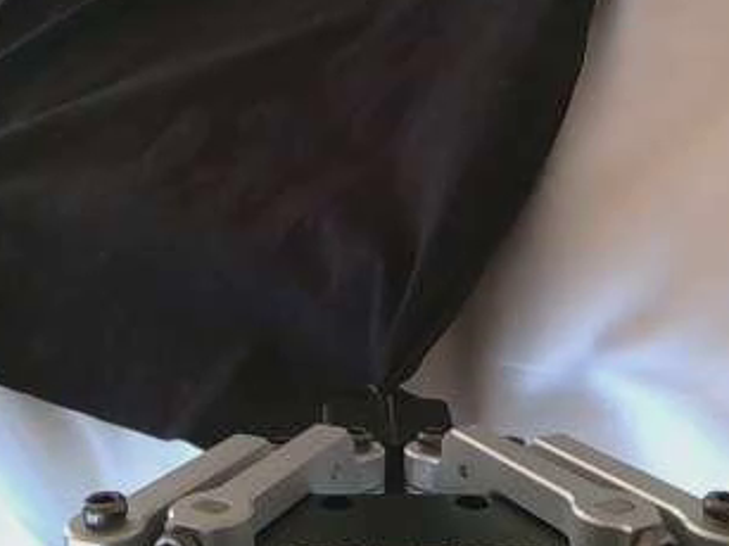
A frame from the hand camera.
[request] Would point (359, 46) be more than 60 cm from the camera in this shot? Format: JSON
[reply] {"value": false}
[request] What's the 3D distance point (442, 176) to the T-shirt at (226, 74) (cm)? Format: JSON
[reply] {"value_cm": 11.5}
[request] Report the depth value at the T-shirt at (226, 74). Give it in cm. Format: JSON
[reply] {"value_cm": 33.0}
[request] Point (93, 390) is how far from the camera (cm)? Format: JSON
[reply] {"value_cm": 29.5}
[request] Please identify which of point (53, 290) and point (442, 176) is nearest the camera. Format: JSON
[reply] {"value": "point (442, 176)"}
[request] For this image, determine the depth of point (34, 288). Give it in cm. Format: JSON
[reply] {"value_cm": 32.7}
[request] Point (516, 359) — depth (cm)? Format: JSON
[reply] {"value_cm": 22.8}
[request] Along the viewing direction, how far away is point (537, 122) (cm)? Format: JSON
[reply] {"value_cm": 25.1}
